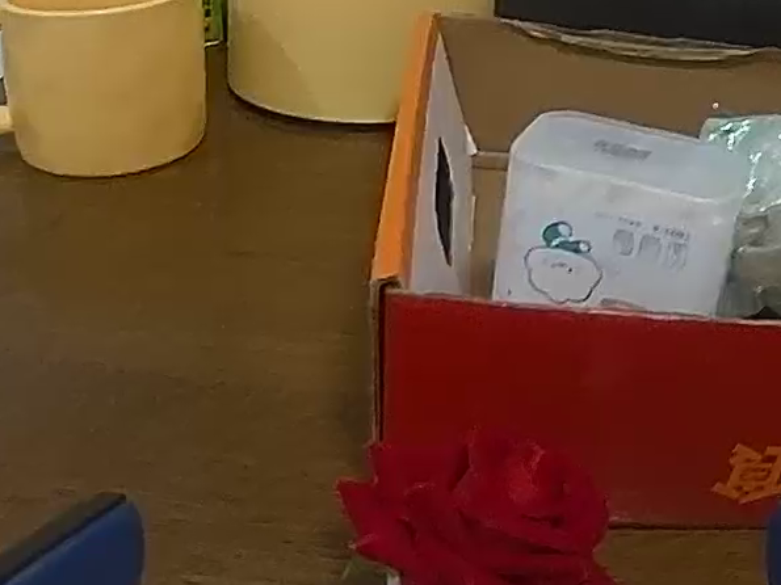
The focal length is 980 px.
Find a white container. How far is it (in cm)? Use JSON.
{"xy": [618, 215], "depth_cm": 25.1}
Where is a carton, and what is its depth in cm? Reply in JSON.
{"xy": [692, 423], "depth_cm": 22.9}
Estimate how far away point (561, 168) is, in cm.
25.5
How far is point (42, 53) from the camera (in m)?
0.382
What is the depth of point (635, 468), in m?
0.238
